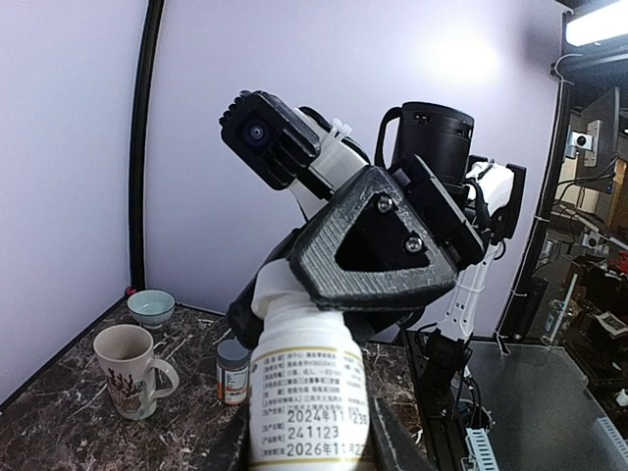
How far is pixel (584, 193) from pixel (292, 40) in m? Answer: 0.814 m.
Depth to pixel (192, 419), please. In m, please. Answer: 0.472 m.
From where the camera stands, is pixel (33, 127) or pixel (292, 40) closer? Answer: Pixel (33, 127).
